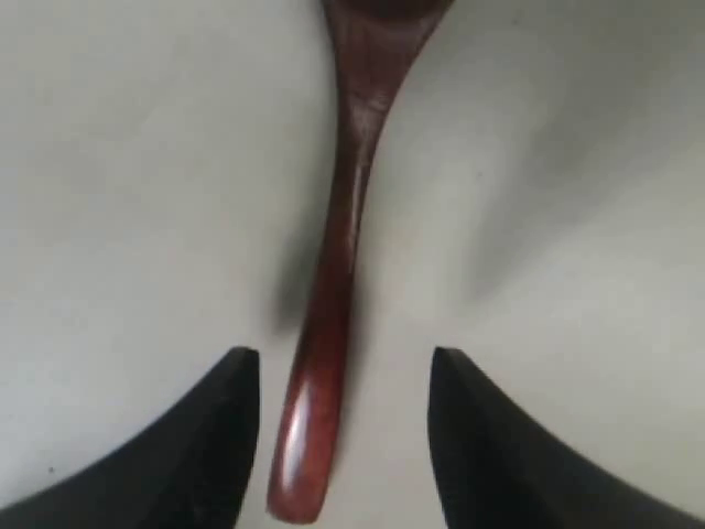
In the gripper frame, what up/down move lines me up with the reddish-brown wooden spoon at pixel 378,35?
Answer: up by 7 centimeters
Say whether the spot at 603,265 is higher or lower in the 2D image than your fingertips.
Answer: higher
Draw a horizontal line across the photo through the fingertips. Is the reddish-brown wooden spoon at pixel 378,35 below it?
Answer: no
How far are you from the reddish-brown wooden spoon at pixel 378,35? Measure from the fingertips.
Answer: 8 centimeters
